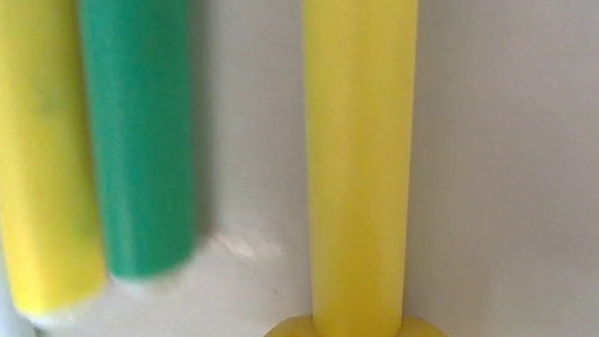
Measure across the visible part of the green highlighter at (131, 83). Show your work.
True size ≈ 1.5 cm
Endpoints: (88, 85), (190, 82)
Size in the image = √((190 − 88)² + (85 − 82)²) = 102 px
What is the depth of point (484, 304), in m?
0.093
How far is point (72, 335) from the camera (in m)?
0.109
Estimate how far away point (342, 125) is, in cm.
6.3
